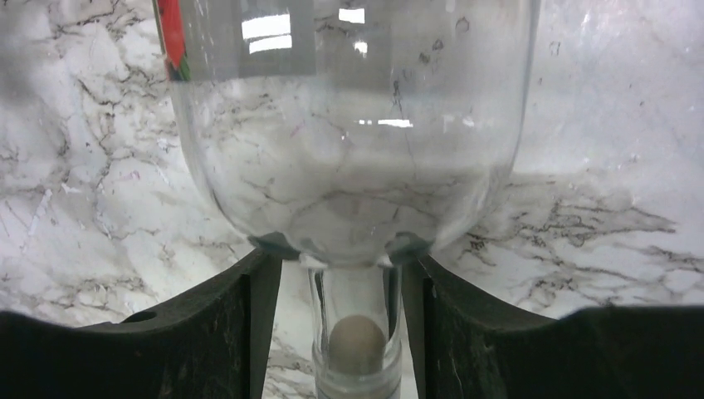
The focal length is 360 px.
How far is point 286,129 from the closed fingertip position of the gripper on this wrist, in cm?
5.7

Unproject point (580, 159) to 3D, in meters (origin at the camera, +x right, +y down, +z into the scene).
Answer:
(0.082, -0.015, 0.129)

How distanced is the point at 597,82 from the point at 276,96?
0.121m

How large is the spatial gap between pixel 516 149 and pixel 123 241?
0.241 m

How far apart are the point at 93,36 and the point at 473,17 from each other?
0.190 metres

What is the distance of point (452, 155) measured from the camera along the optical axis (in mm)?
143

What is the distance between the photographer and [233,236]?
0.658ft

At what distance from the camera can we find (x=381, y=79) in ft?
0.457

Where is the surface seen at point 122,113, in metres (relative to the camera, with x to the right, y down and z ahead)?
(-0.128, -0.049, 0.198)

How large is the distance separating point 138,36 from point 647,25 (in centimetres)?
21.1

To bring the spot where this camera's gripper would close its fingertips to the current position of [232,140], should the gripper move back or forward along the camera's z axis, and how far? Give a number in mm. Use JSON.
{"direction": "forward", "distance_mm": 23}

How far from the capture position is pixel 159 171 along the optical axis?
203 mm

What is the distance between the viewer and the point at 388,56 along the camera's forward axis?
135 millimetres

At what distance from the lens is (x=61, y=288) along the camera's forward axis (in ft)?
0.935

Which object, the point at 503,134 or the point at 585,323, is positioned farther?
the point at 503,134

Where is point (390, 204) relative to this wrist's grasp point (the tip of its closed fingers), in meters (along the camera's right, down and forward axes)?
(0.021, -0.018, 0.005)

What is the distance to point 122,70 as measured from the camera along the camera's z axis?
187 mm

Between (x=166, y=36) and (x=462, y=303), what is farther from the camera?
(x=166, y=36)

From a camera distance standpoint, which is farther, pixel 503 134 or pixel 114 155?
pixel 114 155

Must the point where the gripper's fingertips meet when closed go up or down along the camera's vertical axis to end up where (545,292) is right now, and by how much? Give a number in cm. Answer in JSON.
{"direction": "down", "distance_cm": 1.9}

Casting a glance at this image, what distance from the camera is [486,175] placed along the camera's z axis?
142 millimetres

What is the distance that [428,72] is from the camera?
0.134 meters

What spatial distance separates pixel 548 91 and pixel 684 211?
0.063 meters

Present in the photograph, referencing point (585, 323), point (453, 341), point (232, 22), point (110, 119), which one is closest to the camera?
point (585, 323)

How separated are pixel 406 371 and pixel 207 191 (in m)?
0.143

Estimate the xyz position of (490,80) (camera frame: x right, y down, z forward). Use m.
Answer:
(0.049, -0.044, 0.130)

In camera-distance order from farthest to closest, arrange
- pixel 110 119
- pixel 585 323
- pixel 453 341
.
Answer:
pixel 110 119 → pixel 453 341 → pixel 585 323
